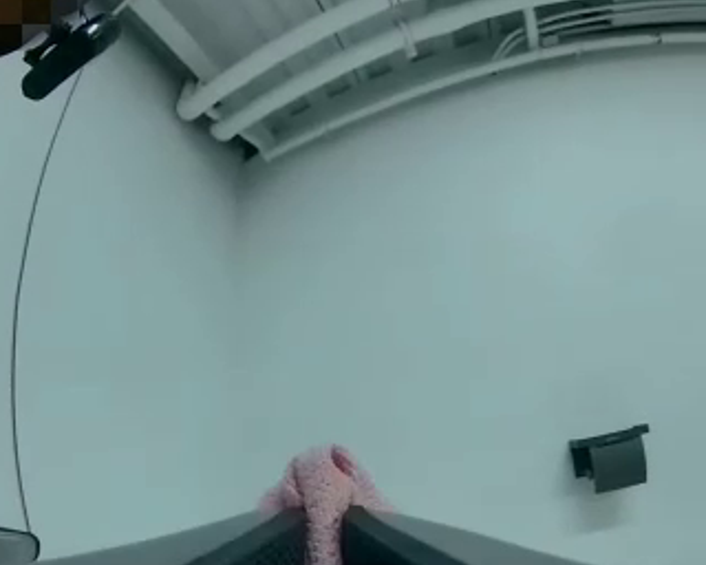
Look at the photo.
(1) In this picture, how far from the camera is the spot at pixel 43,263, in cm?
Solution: 66.4 centimeters from the camera.
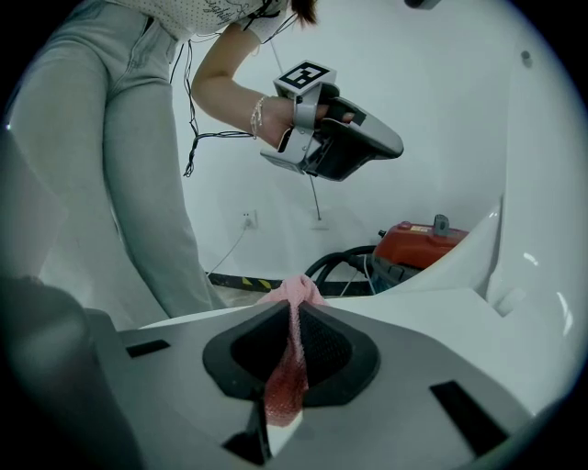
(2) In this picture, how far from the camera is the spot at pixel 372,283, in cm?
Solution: 36.6 centimeters from the camera.
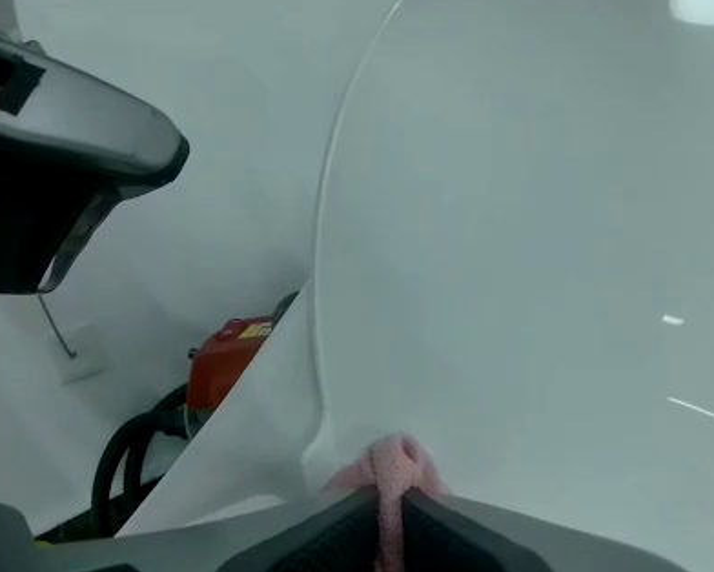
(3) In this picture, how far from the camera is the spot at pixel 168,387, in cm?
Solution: 49.5 centimeters from the camera.
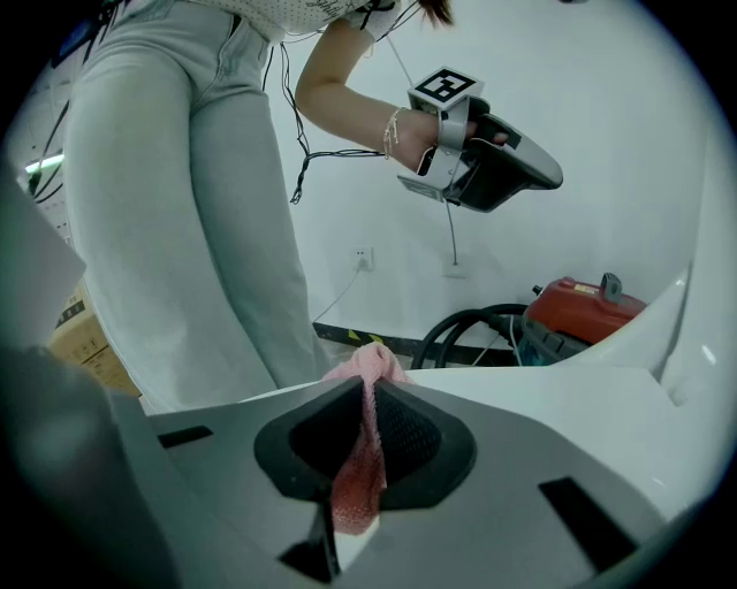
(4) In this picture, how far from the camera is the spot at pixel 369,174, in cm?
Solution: 54.5 centimeters from the camera.
